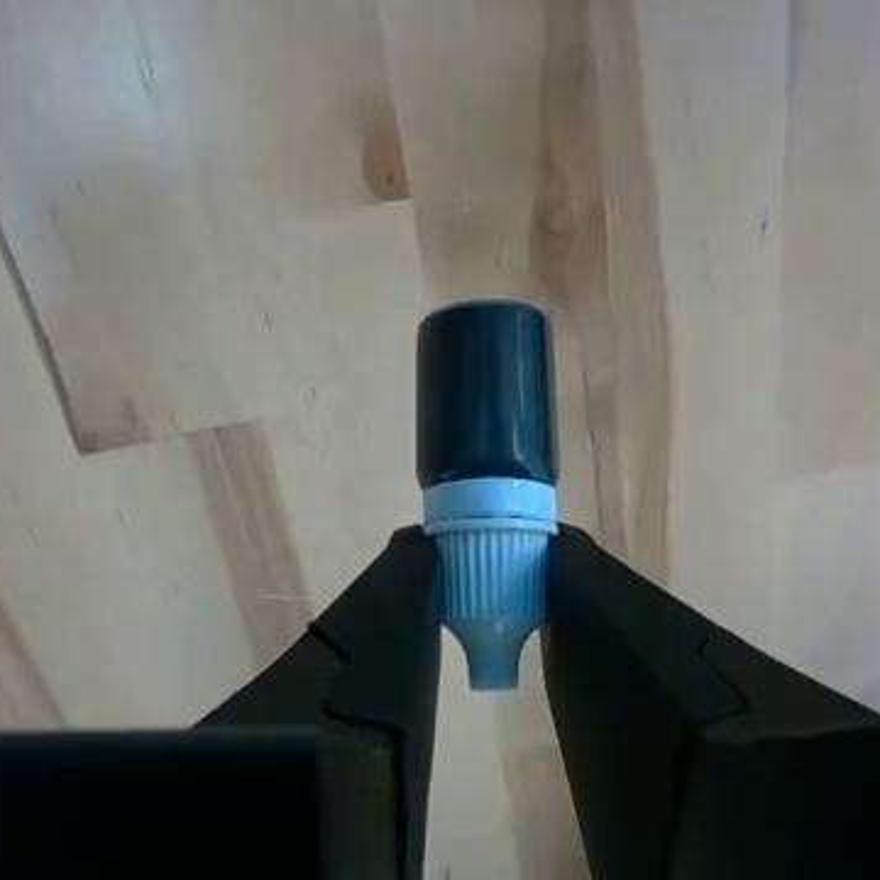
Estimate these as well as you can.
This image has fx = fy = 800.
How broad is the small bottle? 0.6 inches.
